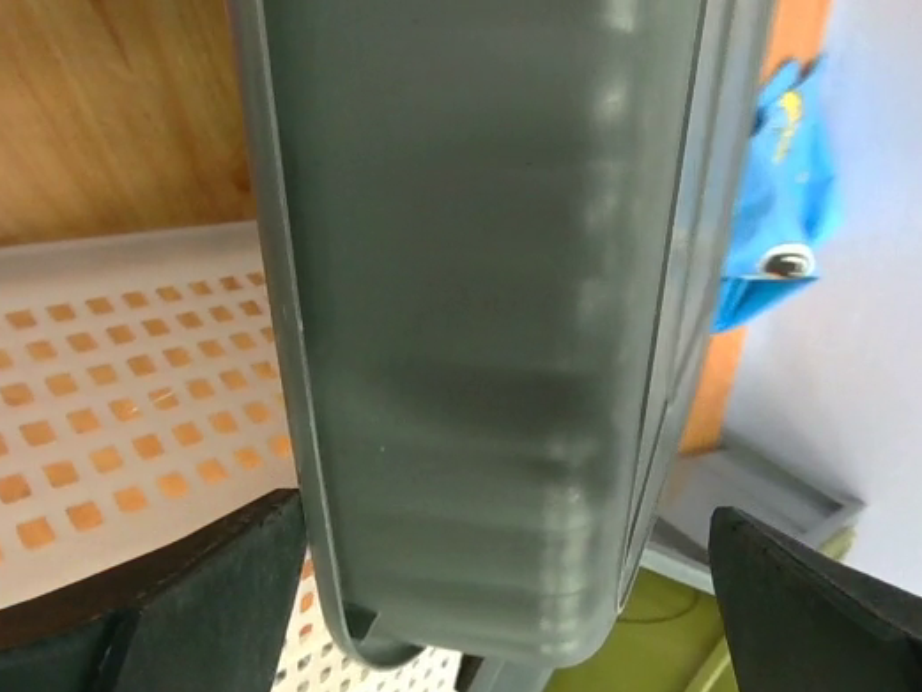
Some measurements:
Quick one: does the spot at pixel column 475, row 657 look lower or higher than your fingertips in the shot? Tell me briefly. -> The spot at pixel column 475, row 657 is lower in the shot.
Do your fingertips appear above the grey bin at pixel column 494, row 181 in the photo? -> No.
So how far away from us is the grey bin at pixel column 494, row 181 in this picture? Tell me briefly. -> It's about 9.5 cm away.
